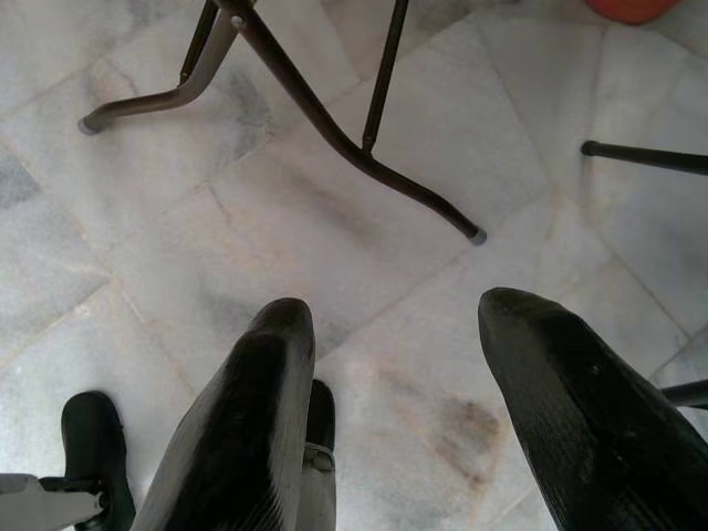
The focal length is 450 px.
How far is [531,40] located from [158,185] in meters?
0.69

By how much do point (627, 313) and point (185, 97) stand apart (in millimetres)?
719

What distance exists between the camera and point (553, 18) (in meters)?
0.82

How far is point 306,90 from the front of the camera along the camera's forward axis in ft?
1.49

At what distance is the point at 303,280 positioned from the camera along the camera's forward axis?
2.199 feet

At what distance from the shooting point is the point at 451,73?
750mm

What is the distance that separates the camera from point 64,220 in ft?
2.19

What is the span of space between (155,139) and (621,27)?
87.8 cm

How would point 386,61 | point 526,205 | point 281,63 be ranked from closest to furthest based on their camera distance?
1. point 281,63
2. point 386,61
3. point 526,205

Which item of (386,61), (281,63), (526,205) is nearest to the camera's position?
(281,63)

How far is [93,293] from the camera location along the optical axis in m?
0.65

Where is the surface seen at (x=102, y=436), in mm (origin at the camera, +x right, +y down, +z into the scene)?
(-333, 233, 589)

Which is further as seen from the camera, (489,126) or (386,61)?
(489,126)

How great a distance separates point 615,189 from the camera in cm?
74.2

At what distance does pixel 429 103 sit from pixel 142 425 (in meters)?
0.66

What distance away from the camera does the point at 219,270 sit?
66.5 centimetres

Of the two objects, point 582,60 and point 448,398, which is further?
point 582,60

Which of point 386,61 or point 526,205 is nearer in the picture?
point 386,61

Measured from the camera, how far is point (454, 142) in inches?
28.54

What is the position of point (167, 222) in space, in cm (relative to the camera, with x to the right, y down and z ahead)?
(-28.1, -5.9, 67.5)

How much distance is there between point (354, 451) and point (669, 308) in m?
0.55

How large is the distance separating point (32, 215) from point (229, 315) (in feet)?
1.11

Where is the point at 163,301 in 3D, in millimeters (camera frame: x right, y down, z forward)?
(-278, 59, 653)
